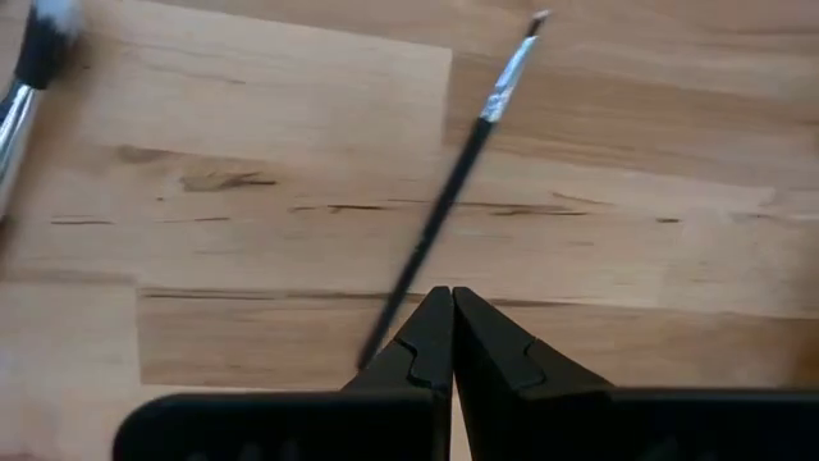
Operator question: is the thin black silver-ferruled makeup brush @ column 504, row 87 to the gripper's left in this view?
no

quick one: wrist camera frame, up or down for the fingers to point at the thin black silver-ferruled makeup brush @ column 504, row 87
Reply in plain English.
I'd say up.

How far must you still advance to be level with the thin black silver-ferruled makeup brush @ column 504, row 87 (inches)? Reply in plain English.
2.3 inches in the pointing direction.

